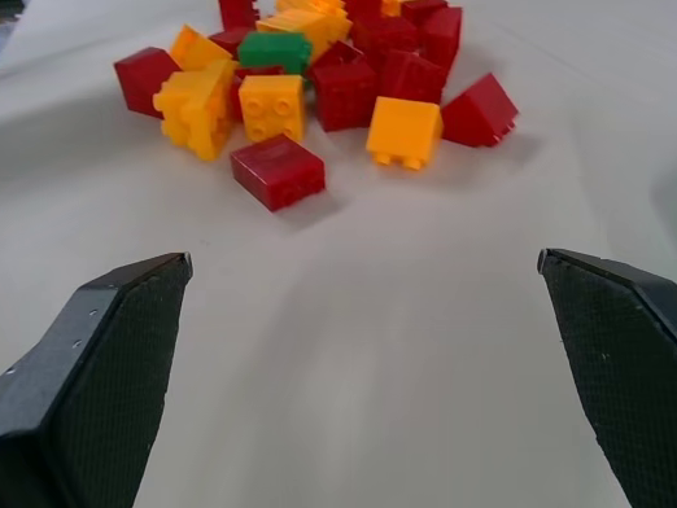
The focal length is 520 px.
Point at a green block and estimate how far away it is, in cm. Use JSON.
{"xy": [261, 49], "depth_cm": 30.5}
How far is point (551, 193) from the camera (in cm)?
23.8
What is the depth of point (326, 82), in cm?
26.9
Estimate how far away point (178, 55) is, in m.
0.333
